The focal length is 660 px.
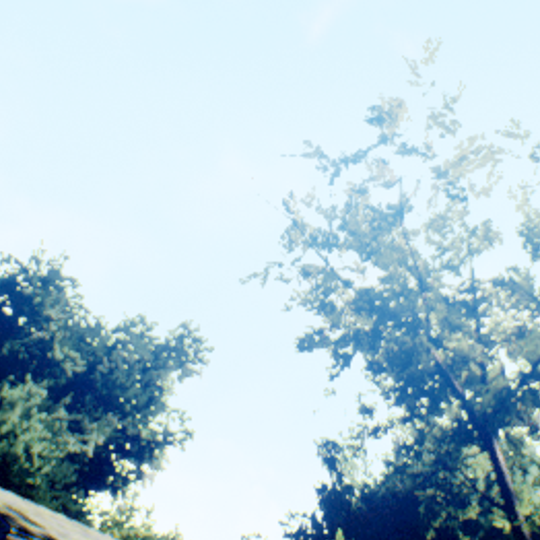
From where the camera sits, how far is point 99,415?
44.4 meters

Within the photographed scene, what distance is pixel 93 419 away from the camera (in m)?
45.3

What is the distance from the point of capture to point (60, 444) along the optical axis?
39.0m

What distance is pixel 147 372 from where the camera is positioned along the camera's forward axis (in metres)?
51.5

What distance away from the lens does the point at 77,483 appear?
142 feet

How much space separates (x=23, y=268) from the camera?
2081 inches

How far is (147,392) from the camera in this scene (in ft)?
161

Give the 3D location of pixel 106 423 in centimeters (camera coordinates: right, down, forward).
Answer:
(-1058, 968, 4668)

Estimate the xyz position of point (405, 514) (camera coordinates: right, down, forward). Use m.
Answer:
(14.20, 24.45, 71.80)

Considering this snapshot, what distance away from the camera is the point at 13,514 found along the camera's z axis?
1047 inches

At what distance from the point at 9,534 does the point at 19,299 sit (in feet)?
91.7

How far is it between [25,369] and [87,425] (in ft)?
33.6

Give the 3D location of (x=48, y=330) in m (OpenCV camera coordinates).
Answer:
(-16.05, 4.02, 51.19)

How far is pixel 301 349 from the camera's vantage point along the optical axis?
97.1ft
